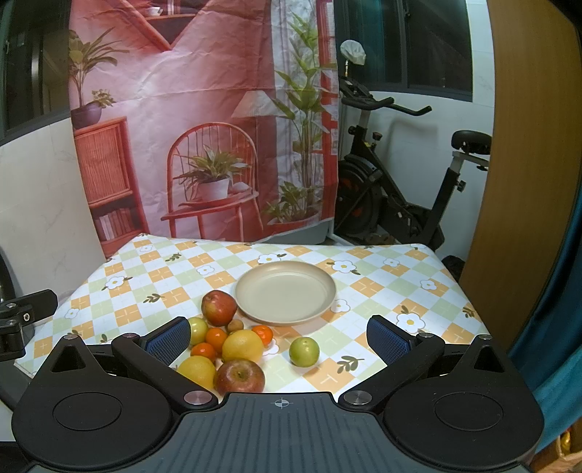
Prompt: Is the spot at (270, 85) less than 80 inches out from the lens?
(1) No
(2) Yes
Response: (2) Yes

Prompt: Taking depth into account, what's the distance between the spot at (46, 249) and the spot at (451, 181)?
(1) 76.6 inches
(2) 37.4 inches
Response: (1) 76.6 inches

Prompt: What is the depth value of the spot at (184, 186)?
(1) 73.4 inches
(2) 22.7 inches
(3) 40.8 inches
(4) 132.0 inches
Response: (3) 40.8 inches

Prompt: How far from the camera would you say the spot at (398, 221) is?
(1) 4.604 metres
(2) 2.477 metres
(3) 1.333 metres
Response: (3) 1.333 metres

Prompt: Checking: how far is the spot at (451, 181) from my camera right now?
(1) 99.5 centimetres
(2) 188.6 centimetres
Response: (1) 99.5 centimetres

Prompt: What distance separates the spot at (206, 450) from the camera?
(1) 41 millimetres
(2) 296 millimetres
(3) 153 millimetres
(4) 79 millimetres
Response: (1) 41 millimetres

